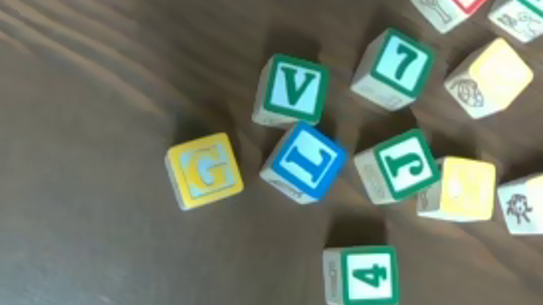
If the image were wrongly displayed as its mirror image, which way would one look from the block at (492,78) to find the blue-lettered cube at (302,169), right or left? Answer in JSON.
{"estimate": "right"}
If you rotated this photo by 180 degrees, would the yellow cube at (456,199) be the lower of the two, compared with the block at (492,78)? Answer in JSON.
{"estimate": "no"}
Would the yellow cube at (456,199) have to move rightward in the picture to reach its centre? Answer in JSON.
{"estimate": "no"}
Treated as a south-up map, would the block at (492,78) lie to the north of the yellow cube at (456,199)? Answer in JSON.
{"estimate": "no"}
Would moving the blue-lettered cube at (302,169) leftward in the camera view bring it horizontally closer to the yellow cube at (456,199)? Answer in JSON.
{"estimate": "no"}
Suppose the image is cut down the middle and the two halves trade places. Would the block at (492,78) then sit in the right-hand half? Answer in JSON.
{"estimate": "no"}
